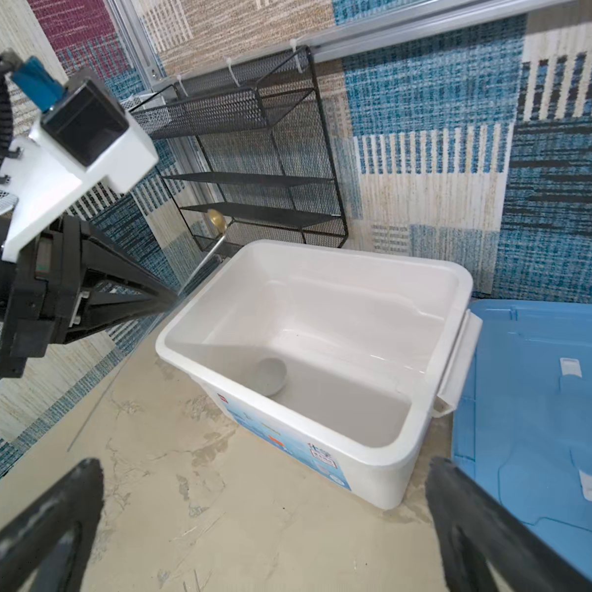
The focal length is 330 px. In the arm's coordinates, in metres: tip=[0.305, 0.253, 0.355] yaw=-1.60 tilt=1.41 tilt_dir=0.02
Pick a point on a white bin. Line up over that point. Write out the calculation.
White bin: at (370, 329)
Spot straight below the gripper: below the picture
Error right in the picture ≈ 0.084 m
Error up in the picture ≈ 0.320 m
Picture right, in the arm's axes = (cos(yaw), sin(yaw)) = (cos(-1.60), sin(-1.60)) = (-0.029, -1.000)
Picture up, in the arm's axes = (-sin(yaw), cos(yaw)) = (1.000, -0.029)
Move = error right · picture right + error up · picture up = 0.084 · (-0.029, -1.000) + 0.320 · (1.000, -0.029) = (0.318, -0.093) m
New position = tip + move = (0.305, 0.253) + (0.318, -0.093) = (0.623, 0.160) m
Length of the move = √(0.318² + (-0.093)²) = 0.331 m
Lined up to begin with (within 0.02 m)? 0.331 ≥ 0.02, so no
